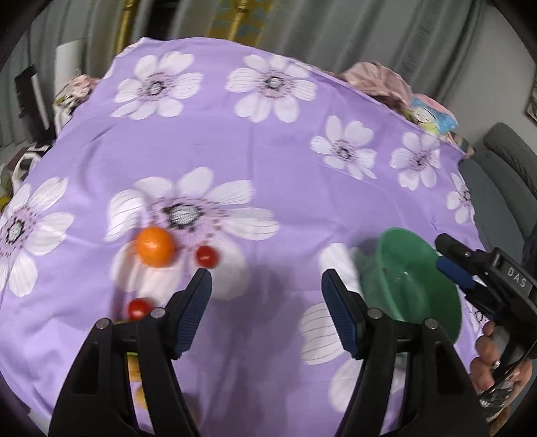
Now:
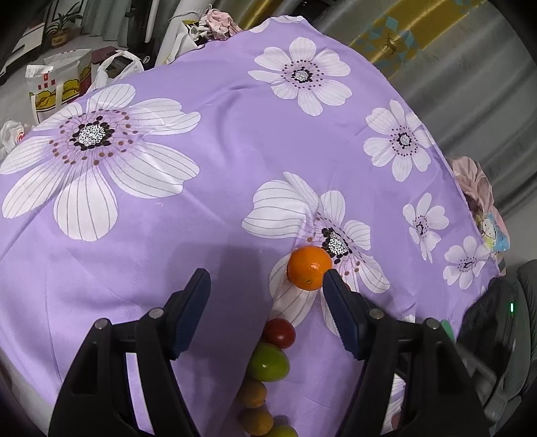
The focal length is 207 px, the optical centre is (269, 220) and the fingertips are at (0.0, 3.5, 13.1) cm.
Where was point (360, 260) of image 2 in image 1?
[220, 217]
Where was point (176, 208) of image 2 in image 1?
[64, 249]
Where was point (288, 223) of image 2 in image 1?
[128, 220]
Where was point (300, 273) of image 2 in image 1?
[142, 254]
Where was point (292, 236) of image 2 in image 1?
[130, 229]
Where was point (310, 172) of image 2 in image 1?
[169, 167]
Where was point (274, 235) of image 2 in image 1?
[121, 235]
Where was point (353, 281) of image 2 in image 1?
[226, 239]
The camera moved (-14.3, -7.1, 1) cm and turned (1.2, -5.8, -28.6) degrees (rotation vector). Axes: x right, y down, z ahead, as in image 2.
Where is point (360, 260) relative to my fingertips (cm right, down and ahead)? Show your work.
In image 1: (220, 217)
Lens distortion: too large to triangulate
Depth: about 23.7 cm
Right of the camera: about 11.5 cm
Down from the camera: about 5.1 cm
From the fingertips = (right, down, depth) - fingertips = (11.5, 5.1, 23.7) - (0.0, 3.5, 13.1) = (11.5, 1.6, 10.6) cm
Would closing now pinch that exact spot? no
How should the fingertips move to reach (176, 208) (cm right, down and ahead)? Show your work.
In image 1: (64, 249)
Lens distortion: too large to triangulate
Depth: about 17.1 cm
Right of the camera: about -8.3 cm
Down from the camera: about -1.1 cm
From the fingertips = (right, down, depth) - fingertips = (-8.3, -1.1, 17.1) - (0.0, 3.5, 13.1) = (-8.3, -4.6, 4.0) cm
Would closing now pinch that exact spot? no
